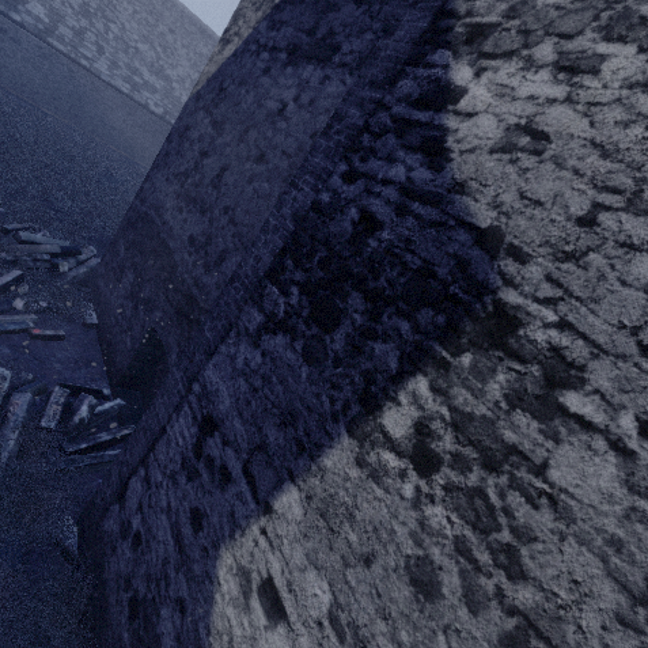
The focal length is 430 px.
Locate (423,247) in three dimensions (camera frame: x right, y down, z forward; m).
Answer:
(0.56, -0.43, 2.47)

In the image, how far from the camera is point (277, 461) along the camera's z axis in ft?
9.05

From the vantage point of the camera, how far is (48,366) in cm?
663

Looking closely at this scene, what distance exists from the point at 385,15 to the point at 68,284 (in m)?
6.67

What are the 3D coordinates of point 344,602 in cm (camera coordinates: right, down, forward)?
(10, 138, 213)

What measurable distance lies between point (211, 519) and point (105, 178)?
1688cm

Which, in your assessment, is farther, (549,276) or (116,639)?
(116,639)

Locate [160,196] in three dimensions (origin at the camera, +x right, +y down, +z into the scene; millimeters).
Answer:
(-2879, -2256, 7752)

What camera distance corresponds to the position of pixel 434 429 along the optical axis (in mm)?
2078

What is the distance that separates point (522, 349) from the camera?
1905mm

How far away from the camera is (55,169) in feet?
48.1

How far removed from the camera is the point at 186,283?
20.1 ft

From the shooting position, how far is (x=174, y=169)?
7681mm

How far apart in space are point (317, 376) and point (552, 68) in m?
2.10

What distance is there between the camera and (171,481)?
3.55 metres

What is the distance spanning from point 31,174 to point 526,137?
1424 centimetres

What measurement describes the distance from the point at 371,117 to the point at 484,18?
88 centimetres

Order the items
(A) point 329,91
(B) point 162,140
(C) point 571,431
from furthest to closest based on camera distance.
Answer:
(B) point 162,140
(A) point 329,91
(C) point 571,431

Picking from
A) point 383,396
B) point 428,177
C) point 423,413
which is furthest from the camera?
point 428,177

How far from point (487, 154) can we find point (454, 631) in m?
2.28

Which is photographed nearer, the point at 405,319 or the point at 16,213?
the point at 405,319

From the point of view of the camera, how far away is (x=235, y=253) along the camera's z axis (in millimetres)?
5413

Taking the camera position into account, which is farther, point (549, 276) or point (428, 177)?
point (428, 177)
